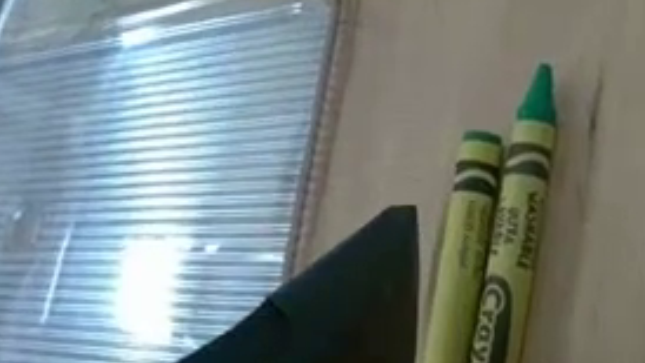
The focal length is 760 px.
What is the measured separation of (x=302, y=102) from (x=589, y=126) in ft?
0.25

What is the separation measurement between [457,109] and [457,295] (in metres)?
0.04

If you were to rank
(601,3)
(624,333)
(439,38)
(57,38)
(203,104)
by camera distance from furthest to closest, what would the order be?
1. (57,38)
2. (203,104)
3. (439,38)
4. (601,3)
5. (624,333)

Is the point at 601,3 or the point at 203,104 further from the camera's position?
the point at 203,104

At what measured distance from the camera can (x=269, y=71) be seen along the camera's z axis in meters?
0.20

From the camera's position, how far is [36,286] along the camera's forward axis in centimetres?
23.0

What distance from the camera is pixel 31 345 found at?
0.732 ft

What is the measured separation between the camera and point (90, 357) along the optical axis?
8.20 inches

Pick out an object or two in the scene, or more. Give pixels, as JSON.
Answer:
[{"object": "clear tray", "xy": [62, 149]}]

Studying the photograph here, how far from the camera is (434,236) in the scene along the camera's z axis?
0.519 feet

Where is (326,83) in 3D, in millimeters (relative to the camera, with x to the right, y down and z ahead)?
(1, -24, 190)

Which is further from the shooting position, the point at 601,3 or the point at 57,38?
the point at 57,38

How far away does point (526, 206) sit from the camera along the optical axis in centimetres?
14.2

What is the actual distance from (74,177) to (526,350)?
14.9 cm

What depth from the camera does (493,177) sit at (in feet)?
0.49

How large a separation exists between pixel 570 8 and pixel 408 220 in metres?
0.08

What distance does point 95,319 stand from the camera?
0.696ft

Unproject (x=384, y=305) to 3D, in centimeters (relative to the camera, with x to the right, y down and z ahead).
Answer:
(0.7, 1.2, 7.9)
